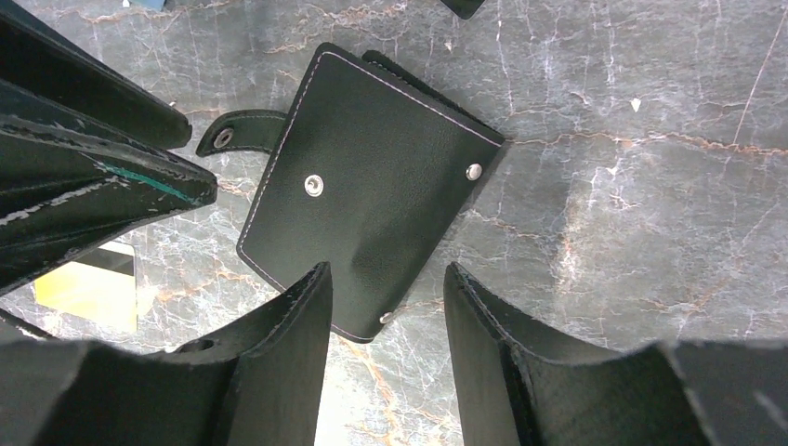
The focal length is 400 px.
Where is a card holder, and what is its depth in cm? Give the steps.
Location: (384, 153)
Edge pixels: (278, 140), (436, 244)
Span in pixels = √((436 - 278)² + (244 - 140)²) = 189 px
True span ≈ 7.9 cm
Depth = focal length · true span / span in pixels = 400 · 7.9 / 189 = 16.7 cm
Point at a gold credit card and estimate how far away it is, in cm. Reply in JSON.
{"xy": [88, 288], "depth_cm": 24.5}
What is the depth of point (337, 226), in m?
0.17
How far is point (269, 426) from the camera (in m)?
0.07
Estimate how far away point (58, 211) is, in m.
0.11
